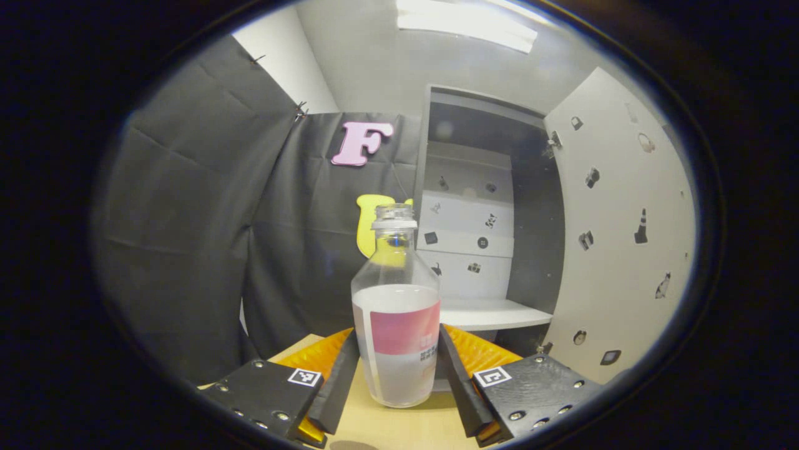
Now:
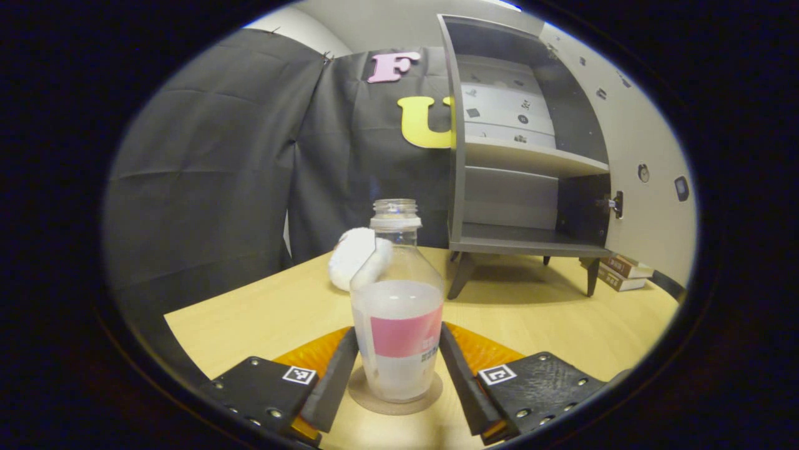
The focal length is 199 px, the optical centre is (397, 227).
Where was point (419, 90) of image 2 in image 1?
[382, 185]
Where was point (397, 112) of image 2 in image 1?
[354, 214]
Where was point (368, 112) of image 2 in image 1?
[325, 209]
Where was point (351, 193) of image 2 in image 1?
[303, 295]
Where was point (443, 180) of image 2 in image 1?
hidden
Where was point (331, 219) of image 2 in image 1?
[285, 314]
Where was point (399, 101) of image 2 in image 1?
[359, 199]
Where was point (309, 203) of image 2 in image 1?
[263, 295]
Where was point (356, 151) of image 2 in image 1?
[309, 253]
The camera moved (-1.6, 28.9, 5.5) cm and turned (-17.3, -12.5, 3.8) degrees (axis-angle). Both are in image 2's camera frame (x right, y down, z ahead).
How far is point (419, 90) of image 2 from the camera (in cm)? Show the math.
In image 1: (382, 185)
Lens distortion: too large to triangulate
Estimated depth ≈ 77.6 cm
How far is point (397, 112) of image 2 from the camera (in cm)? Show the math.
In image 1: (354, 214)
Lens distortion: too large to triangulate
Estimated depth ≈ 80.1 cm
